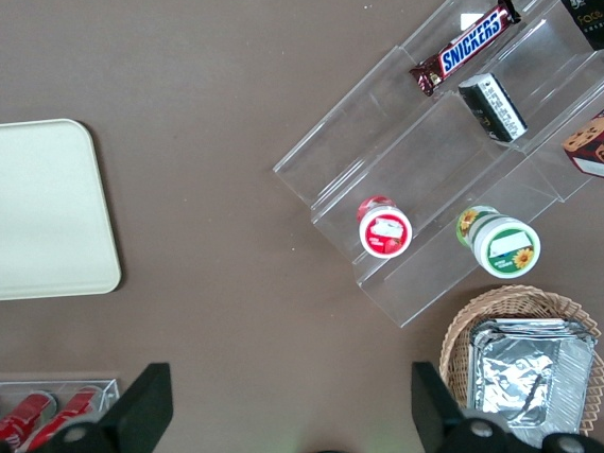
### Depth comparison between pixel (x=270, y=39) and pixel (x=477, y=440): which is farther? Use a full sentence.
Comparing pixel (x=270, y=39) with pixel (x=477, y=440), the object at greater depth is pixel (x=270, y=39).

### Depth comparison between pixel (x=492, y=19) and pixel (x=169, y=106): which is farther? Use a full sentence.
Comparing pixel (x=492, y=19) with pixel (x=169, y=106), the object at greater depth is pixel (x=169, y=106).

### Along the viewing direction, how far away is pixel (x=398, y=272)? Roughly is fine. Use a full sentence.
Pixel (x=398, y=272) is at a depth of 59 cm.

